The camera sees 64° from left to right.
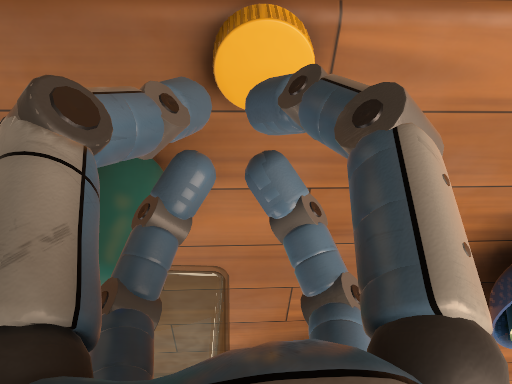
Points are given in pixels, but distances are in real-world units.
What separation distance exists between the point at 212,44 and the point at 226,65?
0.063ft

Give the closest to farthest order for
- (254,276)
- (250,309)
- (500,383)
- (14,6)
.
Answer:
(500,383), (14,6), (254,276), (250,309)

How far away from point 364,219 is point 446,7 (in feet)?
0.596

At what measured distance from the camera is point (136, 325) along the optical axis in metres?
0.104

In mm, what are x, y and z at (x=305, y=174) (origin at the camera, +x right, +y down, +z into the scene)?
(32, -11, 263)

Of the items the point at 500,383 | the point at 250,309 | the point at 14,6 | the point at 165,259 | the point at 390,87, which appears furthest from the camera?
the point at 250,309

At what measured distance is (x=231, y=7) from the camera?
190 mm

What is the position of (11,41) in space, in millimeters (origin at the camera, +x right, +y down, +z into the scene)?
(-116, -71, 193)

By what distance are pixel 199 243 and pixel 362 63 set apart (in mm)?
173

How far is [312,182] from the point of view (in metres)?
0.268

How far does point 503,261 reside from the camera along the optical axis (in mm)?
345

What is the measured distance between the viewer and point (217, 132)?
9.29 inches

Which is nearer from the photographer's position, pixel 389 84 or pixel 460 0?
pixel 389 84

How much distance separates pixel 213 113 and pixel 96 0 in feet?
0.254

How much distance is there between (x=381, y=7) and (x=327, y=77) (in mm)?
129

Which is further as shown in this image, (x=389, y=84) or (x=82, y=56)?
(x=82, y=56)

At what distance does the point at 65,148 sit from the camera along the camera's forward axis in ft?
0.202

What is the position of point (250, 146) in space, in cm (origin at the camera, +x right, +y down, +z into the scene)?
(-0.3, -2.7, 24.4)

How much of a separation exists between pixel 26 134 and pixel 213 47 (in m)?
0.154

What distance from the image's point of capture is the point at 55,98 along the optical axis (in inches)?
2.57

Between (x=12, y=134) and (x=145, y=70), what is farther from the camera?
(x=145, y=70)

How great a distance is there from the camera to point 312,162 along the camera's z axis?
256 mm

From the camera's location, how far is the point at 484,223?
30.8 cm
